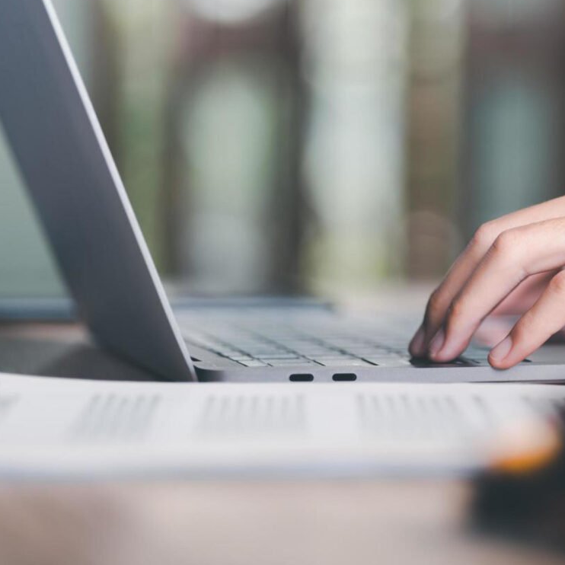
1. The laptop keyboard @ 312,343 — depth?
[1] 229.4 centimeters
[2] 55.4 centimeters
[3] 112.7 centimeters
[2] 55.4 centimeters
